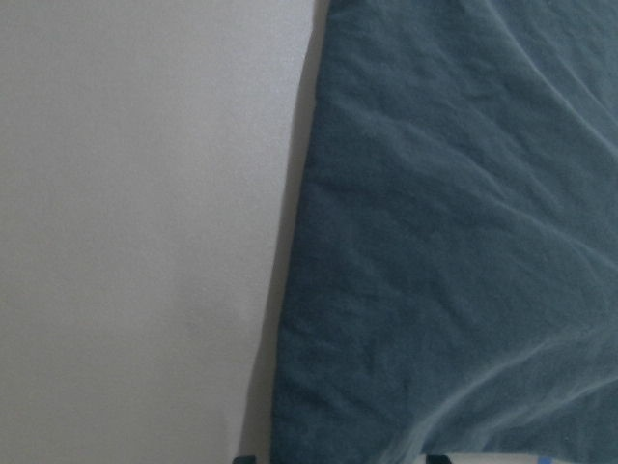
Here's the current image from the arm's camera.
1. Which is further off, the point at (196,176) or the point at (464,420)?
the point at (464,420)
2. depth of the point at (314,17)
18.7 centimetres
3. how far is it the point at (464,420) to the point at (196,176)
15.0 centimetres
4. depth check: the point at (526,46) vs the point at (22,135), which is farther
the point at (526,46)
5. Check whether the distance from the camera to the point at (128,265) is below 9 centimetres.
no
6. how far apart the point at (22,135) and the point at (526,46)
23.6 centimetres
